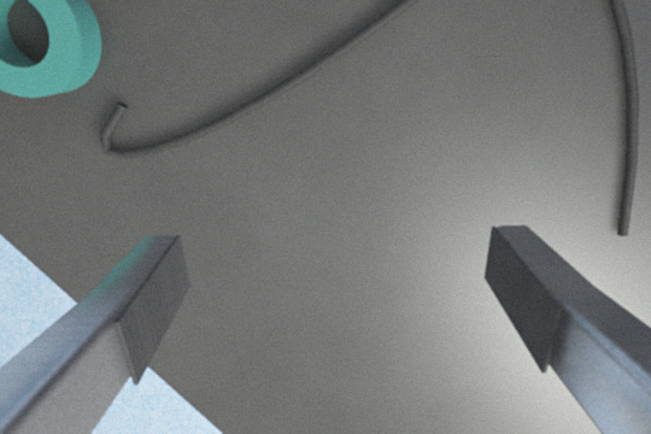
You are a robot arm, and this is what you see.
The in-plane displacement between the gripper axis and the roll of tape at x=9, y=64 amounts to 15.3 centimeters to the left and 4.2 centimeters up.
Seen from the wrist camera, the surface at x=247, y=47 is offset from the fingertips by 4.3 centimeters to the left.
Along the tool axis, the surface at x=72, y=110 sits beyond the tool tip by 12.7 centimeters.
